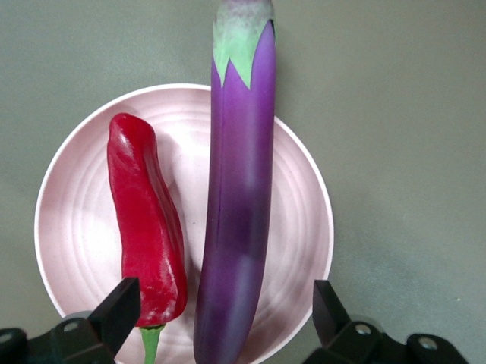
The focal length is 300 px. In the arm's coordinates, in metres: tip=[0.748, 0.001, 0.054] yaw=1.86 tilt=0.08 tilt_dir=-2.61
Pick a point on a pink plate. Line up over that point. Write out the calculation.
Pink plate: at (75, 228)
Going straight down, the gripper lands at: (227, 291)
Offset right in the picture ~ -0.112 m
Offset up in the picture ~ 0.032 m
Picture right, in the arm's axes = (cos(yaw), sin(yaw)) = (cos(1.86), sin(1.86)) = (-0.285, 0.958)
Picture up, in the arm's axes = (-sin(yaw), cos(yaw)) = (-0.958, -0.285)
Move = offset right * picture right + offset up * picture up = -0.112 * (-0.285, 0.958) + 0.032 * (-0.958, -0.285) = (0.001, -0.116) m
Target = tip + move = (0.748, 0.001) + (0.001, -0.116) = (0.749, -0.115) m
Length of the move = sqrt(0.001**2 + (-0.116)**2) = 0.116 m
Lined up to begin with (within 0.02 m)? 0.116 >= 0.02, so no
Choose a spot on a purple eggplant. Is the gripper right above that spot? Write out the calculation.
Purple eggplant: at (239, 189)
Going straight down, the gripper lands at: (227, 291)
Offset right in the picture ~ 0.008 m
Offset up in the picture ~ 0.060 m
Picture right, in the arm's axes = (cos(yaw), sin(yaw)) = (cos(1.86), sin(1.86)) = (-0.285, 0.958)
Picture up, in the arm's axes = (-sin(yaw), cos(yaw)) = (-0.958, -0.285)
Move = offset right * picture right + offset up * picture up = 0.008 * (-0.285, 0.958) + 0.060 * (-0.958, -0.285) = (-0.060, -0.009) m
Target = tip + move = (0.748, 0.001) + (-0.060, -0.009) = (0.688, -0.008) m
Length of the move = sqrt((-0.060)**2 + (-0.009)**2) = 0.061 m
Lined up (within 0.02 m)? 0.061 >= 0.02, so no
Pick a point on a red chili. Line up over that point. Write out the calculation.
Red chili: at (143, 228)
Going straight down, the gripper lands at: (227, 291)
Offset right in the picture ~ -0.052 m
Offset up in the picture ~ 0.036 m
Picture right, in the arm's axes = (cos(yaw), sin(yaw)) = (cos(1.86), sin(1.86)) = (-0.285, 0.958)
Picture up, in the arm's axes = (-sin(yaw), cos(yaw)) = (-0.958, -0.285)
Move = offset right * picture right + offset up * picture up = -0.052 * (-0.285, 0.958) + 0.036 * (-0.958, -0.285) = (-0.020, -0.060) m
Target = tip + move = (0.748, 0.001) + (-0.020, -0.060) = (0.728, -0.059) m
Length of the move = sqrt((-0.020)**2 + (-0.060)**2) = 0.063 m
Lined up to begin with (within 0.02 m)? 0.063 >= 0.02, so no
